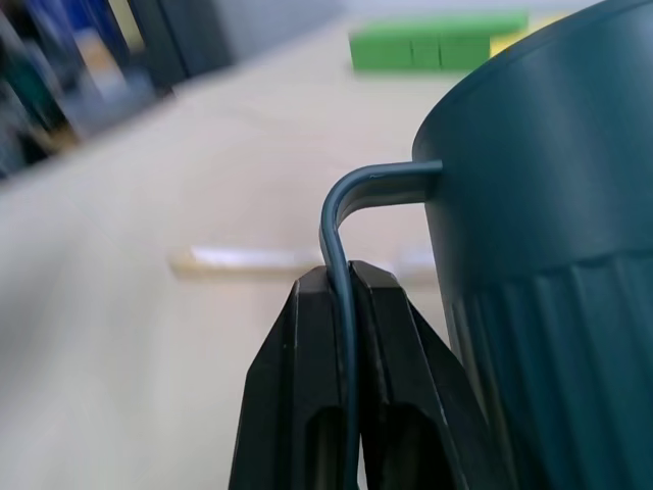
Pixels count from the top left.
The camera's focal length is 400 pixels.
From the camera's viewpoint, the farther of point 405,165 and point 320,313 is point 405,165.
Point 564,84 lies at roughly 7.7 cm from the camera.
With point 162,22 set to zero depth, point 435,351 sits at -77.8 cm.
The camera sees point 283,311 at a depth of 7.7 cm.
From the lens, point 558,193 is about 7.4 cm away.
